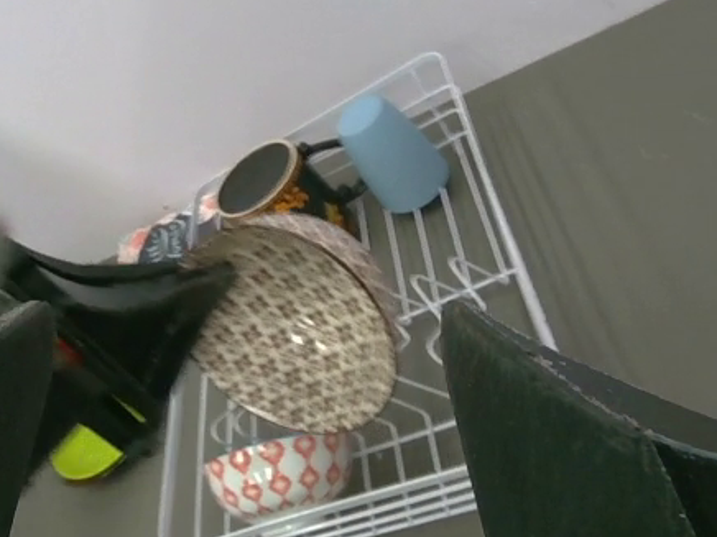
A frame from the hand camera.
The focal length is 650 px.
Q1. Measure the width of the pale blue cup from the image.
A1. 0.069 m, roughly.

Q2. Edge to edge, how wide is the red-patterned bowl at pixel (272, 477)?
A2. My estimate is 0.045 m.

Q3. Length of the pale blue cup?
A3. Looks like 0.122 m.

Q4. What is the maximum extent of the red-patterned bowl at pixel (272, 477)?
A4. 0.101 m end to end.

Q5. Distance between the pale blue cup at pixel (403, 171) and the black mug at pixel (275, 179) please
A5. Best guess: 0.120 m.

